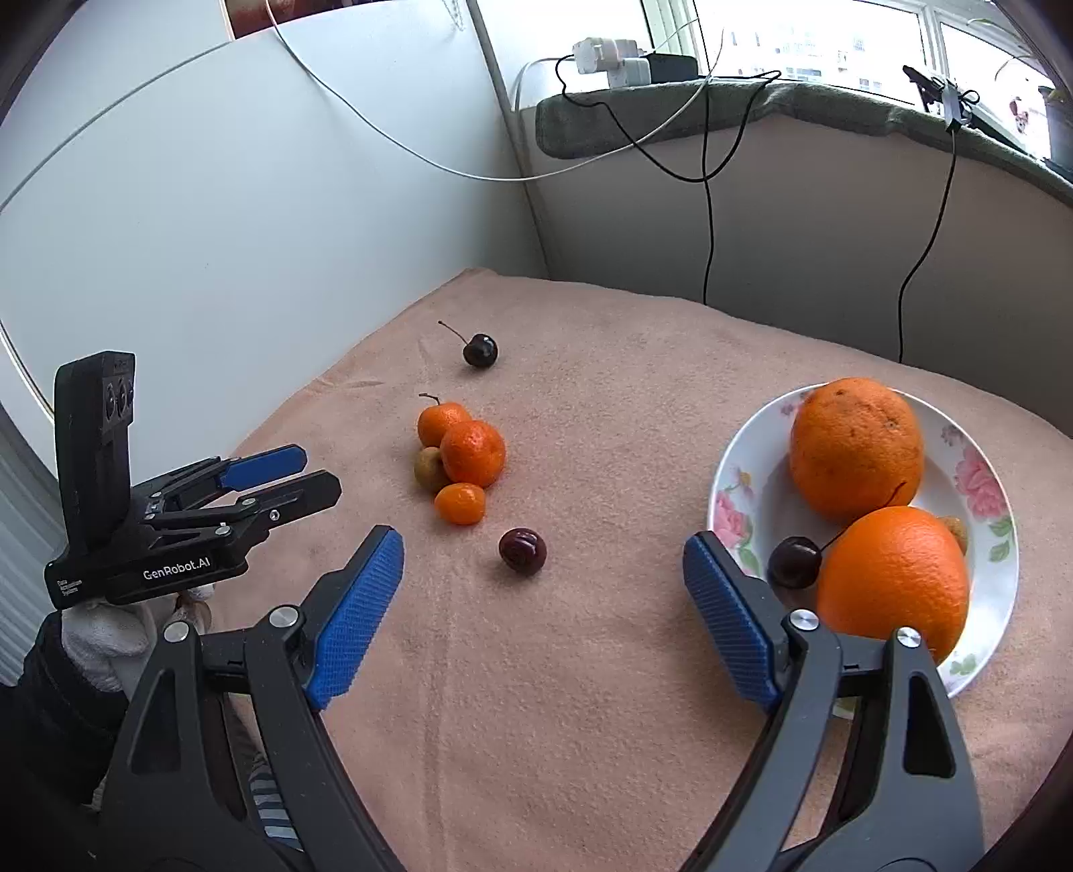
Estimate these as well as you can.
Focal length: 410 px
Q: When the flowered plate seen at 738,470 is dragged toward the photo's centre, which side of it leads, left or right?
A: left
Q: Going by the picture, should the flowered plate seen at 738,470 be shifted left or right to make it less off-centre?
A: left
